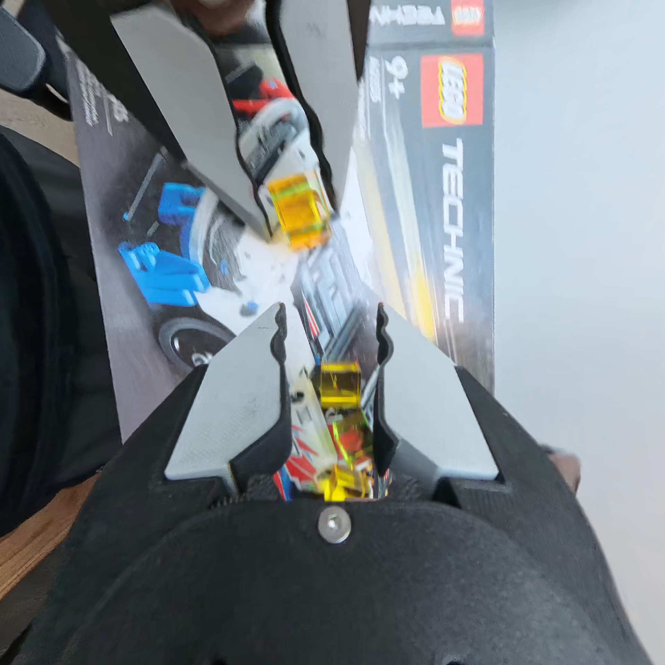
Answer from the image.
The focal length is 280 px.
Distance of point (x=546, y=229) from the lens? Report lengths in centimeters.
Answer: It's about 26.6 cm away.
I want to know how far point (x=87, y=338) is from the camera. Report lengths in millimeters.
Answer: Somewhere near 241 mm.
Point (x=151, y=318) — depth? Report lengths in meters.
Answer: Around 0.181 m.
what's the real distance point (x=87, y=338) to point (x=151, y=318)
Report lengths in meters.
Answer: Around 0.112 m.
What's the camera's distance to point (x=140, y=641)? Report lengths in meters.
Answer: It's 0.038 m away.
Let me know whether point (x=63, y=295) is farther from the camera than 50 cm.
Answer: no
